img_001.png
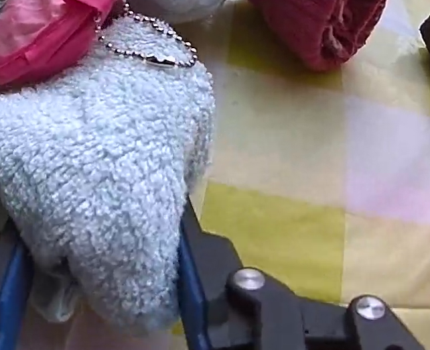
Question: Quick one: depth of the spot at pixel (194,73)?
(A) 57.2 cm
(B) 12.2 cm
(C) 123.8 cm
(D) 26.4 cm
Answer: (B)

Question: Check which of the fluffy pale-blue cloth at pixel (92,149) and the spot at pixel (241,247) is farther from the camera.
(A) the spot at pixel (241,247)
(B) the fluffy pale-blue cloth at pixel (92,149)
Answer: (A)

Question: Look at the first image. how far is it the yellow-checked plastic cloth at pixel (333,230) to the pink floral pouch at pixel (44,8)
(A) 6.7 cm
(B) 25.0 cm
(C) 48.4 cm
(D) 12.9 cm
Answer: (D)

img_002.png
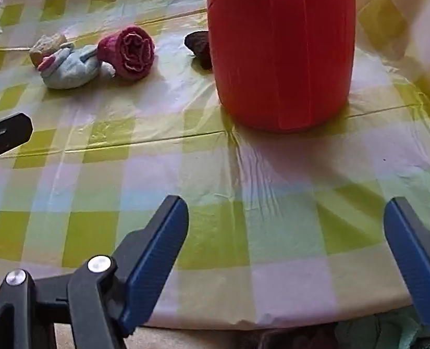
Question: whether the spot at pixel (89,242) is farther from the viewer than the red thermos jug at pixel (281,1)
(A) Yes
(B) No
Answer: (A)

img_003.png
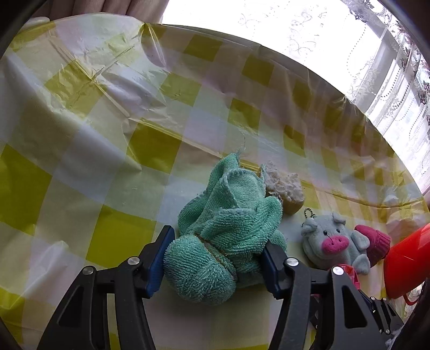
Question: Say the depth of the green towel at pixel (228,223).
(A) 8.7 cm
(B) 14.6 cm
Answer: (A)

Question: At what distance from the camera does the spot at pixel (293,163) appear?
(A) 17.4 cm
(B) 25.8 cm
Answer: (B)

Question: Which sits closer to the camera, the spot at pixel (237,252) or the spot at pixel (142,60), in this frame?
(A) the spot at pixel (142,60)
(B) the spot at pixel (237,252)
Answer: (B)

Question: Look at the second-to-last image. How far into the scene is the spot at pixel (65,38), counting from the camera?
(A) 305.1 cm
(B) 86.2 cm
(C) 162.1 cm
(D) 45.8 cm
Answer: (D)

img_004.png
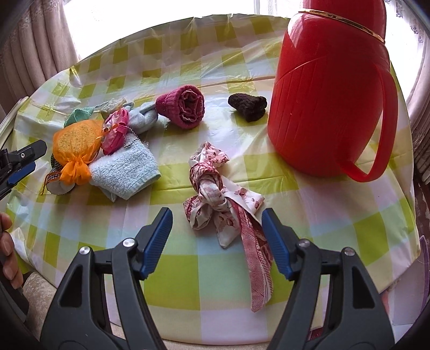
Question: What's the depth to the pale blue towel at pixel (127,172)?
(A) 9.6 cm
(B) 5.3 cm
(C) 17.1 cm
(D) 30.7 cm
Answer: (C)

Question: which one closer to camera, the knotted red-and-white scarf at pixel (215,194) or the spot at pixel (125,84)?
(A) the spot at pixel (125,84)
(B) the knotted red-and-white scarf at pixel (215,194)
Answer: (B)

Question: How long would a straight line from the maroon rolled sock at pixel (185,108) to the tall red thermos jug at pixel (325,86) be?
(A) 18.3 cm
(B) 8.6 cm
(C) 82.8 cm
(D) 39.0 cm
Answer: (A)

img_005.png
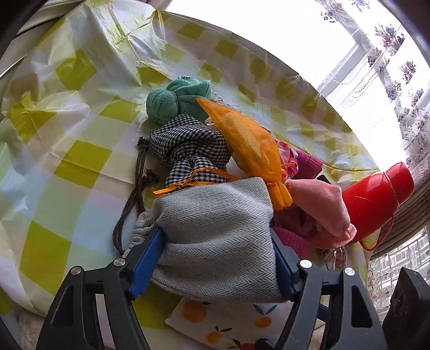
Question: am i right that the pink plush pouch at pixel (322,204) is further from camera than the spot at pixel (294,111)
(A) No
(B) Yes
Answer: (A)

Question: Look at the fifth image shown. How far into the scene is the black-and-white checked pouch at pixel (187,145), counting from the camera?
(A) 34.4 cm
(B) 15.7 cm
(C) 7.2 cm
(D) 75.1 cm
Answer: (B)

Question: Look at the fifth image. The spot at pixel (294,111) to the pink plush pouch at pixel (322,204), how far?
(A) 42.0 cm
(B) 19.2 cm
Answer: (A)

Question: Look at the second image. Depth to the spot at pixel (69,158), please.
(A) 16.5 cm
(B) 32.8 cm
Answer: (B)

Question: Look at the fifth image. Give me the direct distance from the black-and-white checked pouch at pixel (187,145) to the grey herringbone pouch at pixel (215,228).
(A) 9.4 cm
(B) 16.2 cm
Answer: (A)

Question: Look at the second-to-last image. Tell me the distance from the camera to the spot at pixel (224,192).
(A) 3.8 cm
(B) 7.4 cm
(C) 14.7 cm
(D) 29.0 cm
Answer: (C)

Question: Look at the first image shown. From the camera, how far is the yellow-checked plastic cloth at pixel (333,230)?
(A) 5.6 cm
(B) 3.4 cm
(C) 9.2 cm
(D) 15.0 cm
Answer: (D)

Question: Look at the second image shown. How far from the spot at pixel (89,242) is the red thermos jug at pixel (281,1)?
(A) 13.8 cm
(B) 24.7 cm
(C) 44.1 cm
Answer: (B)

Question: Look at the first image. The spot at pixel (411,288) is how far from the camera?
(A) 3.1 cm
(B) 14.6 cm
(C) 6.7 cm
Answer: (B)

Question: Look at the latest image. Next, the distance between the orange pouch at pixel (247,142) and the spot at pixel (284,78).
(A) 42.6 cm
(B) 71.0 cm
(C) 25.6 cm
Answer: (A)

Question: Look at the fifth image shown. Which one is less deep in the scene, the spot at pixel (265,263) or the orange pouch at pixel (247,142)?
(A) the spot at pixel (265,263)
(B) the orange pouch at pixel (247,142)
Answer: (A)

